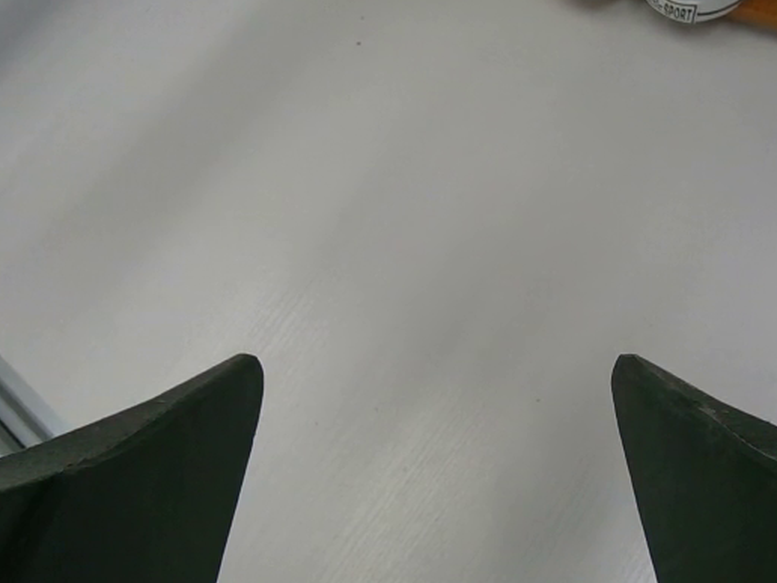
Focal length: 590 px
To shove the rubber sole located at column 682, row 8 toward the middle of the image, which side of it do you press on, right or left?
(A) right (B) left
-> (A) right
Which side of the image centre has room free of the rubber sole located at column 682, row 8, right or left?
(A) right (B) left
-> (B) left
